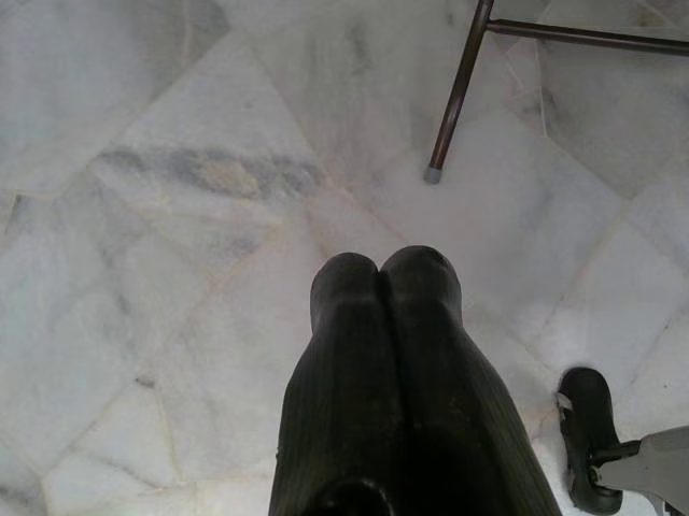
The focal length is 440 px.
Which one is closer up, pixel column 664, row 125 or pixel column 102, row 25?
pixel column 664, row 125
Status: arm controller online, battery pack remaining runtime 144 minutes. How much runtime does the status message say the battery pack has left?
The battery pack has 144 minutes of runtime left.
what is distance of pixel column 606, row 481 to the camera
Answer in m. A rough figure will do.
0.50 metres
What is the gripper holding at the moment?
Nothing, as far as can be seen.
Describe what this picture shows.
A pair of dark gripper fingers points over a pale stone floor, with a thin brown metal leg at the upper right and a black and grey object at the lower right.
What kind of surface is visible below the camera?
It is a pale, marble-like stone floor made of irregular pieces.
